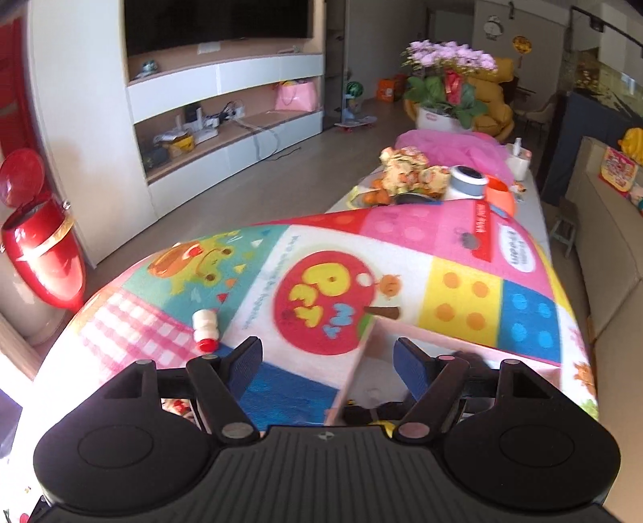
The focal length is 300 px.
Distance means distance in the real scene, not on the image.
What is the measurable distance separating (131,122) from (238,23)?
100.4 centimetres

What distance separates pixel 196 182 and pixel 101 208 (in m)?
0.605

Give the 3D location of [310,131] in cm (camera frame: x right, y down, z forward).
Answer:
(-12.8, -115.8, 231.5)

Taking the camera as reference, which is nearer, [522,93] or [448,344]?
[448,344]

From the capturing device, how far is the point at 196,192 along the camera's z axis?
160.8 centimetres

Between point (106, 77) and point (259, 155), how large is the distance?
1.213 meters

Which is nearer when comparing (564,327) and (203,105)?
(564,327)

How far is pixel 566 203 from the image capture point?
133.1 centimetres

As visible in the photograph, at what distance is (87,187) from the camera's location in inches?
39.39

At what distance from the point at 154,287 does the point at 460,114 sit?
1.199 meters

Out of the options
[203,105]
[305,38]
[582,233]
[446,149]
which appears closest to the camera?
[446,149]

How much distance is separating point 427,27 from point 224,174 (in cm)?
528.2

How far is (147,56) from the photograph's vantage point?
104.2cm

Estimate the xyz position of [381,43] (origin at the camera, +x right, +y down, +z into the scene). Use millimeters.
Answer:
(741, -3039, 3123)

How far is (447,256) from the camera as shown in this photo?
36.0 centimetres

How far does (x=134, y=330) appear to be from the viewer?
312 mm

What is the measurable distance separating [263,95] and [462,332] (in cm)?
237.0

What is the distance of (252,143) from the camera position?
1.820 meters

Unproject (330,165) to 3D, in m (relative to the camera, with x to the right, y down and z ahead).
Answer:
(0.035, -0.707, 1.943)

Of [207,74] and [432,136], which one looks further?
[207,74]

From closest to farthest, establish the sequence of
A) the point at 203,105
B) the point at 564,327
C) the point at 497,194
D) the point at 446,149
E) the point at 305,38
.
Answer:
the point at 564,327 < the point at 497,194 < the point at 446,149 < the point at 203,105 < the point at 305,38

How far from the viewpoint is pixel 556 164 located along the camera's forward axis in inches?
62.00

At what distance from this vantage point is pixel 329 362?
11.79 inches
